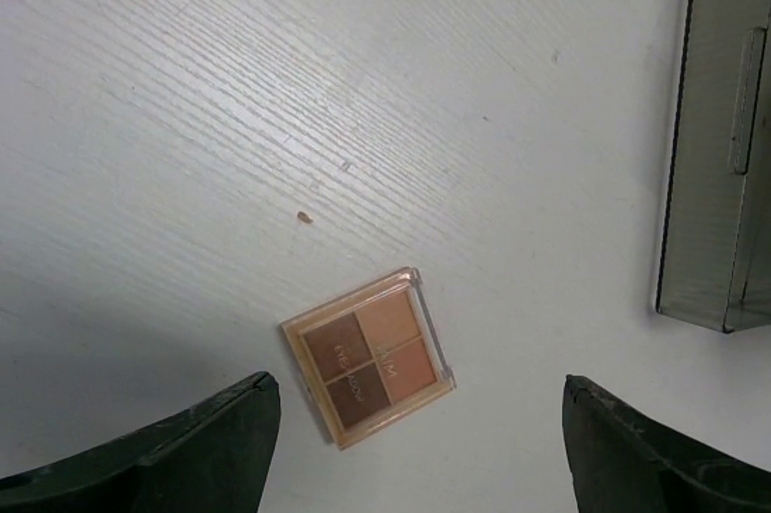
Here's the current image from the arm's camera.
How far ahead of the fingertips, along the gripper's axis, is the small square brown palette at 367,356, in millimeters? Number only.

73

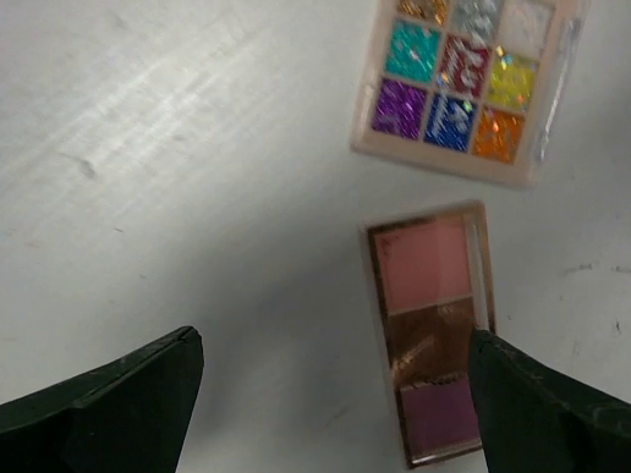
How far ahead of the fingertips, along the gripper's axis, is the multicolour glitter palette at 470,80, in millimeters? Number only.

83

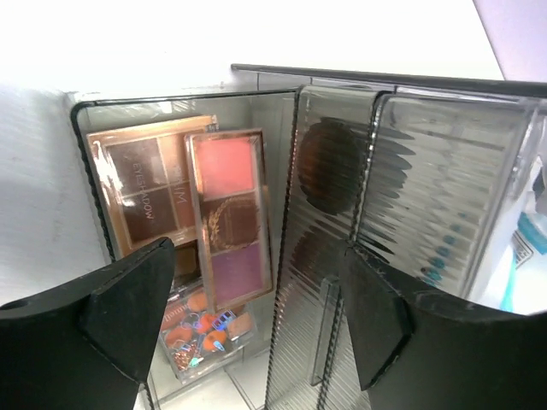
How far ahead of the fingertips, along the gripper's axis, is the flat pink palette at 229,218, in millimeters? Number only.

35

